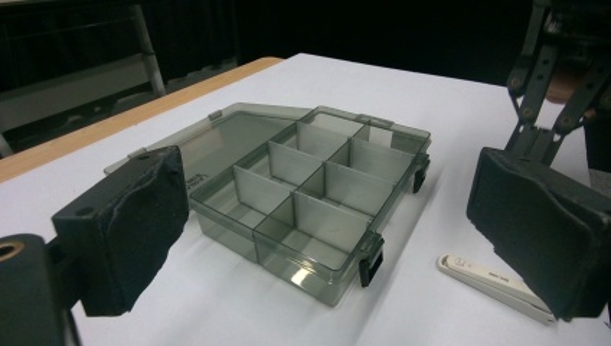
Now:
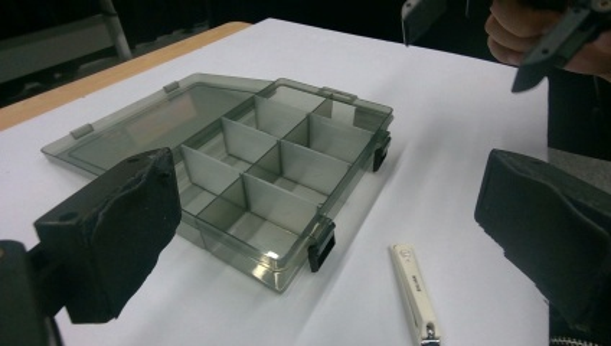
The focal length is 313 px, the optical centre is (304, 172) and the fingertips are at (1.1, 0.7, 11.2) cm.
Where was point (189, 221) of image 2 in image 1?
[246, 233]
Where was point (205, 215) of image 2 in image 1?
[261, 228]
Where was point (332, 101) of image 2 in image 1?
[369, 127]
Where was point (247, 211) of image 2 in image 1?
[294, 228]
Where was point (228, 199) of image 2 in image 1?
[276, 218]
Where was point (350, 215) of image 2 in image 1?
[394, 234]
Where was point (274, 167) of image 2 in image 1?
[318, 188]
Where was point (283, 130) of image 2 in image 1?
[325, 153]
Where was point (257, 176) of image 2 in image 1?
[306, 194]
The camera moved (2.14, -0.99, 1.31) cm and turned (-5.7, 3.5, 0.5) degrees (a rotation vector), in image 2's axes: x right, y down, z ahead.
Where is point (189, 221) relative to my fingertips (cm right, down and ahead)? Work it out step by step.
Match in image 1: (246, 233)
Lens distortion: small
Without the rotation = (246, 233) rotated by (5.7, -3.5, -0.5) degrees = (227, 202)
Parallax in x = 227 − 189 = 38 px
Pixels from centre = 227 − 304 = -77 px
Depth = (focal length × move right − pixels from centre × move ahead) / parallax = (313 × 2.14 − (-77) × 1.31) / 38 = (669.82 − (-100.87)) / 38 = 770.69 / 38 = 20.3 cm
Right of the camera = (x − centre x) × depth / focal length = (189 − 304) × 20.3 / 313 = -7.5 cm
Down from the camera = (y − centre y) × depth / focal length = (221 − 172) × 20.3 / 313 = 3.2 cm
From the fingertips = (right, down, depth) − fingertips = (-7.5, 3.2, 20.3) − (1.1, 0.7, 11.2) = (-8.6, 2.5, 9.1) cm
Between the fingers? no
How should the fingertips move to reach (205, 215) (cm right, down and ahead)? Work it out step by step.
Match in image 1: (261, 228)
Lens distortion: small
Without the rotation = (261, 228) rotated by (5.7, -3.5, -0.5) degrees = (242, 197)
Parallax in x = 242 − 205 = 37 px
Pixels from centre = 242 − 304 = -62 px
Depth = (focal length × move right − pixels from centre × move ahead) / parallax = (313 × 2.14 − (-62) × 1.31) / 37 = (669.82 − (-81.22)) / 37 = 751.04 / 37 = 20.3 cm
Right of the camera = (x − centre x) × depth / focal length = (205 − 304) × 20.3 / 313 = -6.4 cm
Down from the camera = (y − centre y) × depth / focal length = (215 − 172) × 20.3 / 313 = 2.8 cm
From the fingertips = (right, down, depth) − fingertips = (-6.4, 2.8, 20.3) − (1.1, 0.7, 11.2) = (-7.5, 2.1, 9.1) cm
Between the fingers? no
